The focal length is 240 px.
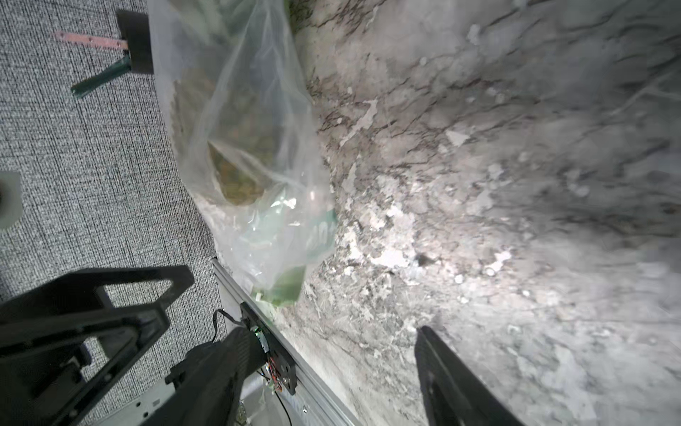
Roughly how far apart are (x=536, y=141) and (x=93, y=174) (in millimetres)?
699

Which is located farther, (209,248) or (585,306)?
(209,248)

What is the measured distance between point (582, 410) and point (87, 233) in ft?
2.45

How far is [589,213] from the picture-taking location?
104 mm

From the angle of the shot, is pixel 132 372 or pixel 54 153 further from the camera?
pixel 132 372

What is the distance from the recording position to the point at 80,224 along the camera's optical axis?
1.611 ft

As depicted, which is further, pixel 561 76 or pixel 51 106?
pixel 51 106

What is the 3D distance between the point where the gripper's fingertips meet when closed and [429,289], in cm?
10.2

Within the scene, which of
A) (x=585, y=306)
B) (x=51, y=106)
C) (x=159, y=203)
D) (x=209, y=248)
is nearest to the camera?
(x=585, y=306)

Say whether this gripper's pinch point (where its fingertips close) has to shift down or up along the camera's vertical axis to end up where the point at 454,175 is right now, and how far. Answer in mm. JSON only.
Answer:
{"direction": "up", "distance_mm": 68}

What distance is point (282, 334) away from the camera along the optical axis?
40.0cm

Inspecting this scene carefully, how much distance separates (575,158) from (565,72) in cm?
3.4

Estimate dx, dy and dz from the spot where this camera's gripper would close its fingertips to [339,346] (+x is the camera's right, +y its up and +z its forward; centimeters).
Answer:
(0.8, -10.0, 18.0)

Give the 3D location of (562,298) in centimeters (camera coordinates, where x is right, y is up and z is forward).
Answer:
(11.2, -4.1, 11.6)

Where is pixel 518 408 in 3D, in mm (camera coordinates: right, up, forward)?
(110, -110, 140)

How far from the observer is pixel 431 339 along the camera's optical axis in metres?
0.08

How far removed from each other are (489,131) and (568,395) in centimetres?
13.1

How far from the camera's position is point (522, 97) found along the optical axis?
0.367ft

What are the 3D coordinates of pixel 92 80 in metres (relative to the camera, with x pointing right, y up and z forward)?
(-0.346, 0.169, 0.343)

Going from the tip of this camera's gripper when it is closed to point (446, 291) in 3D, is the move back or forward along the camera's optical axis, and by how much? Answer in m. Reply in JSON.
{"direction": "forward", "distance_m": 0.065}

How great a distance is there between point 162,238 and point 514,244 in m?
0.70

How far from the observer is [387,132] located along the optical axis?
16.9 cm

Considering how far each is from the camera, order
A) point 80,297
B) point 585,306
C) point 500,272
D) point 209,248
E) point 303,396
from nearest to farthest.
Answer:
point 585,306
point 500,272
point 80,297
point 303,396
point 209,248

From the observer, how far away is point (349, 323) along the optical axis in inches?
9.94

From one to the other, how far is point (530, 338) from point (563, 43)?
0.13 m

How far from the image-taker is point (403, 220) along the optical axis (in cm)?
17.4

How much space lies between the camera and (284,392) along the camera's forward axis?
0.45 metres
